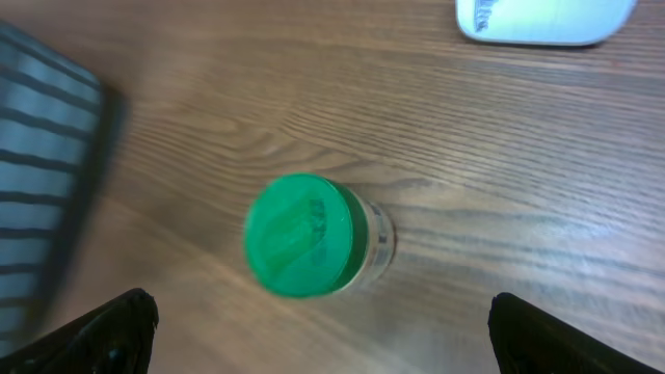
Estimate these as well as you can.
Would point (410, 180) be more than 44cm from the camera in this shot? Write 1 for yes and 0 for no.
0
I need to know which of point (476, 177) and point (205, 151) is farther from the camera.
point (205, 151)
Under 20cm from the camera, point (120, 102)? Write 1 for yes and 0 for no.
0
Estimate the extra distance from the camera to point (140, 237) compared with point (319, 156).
7.3cm
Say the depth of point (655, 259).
17.8cm
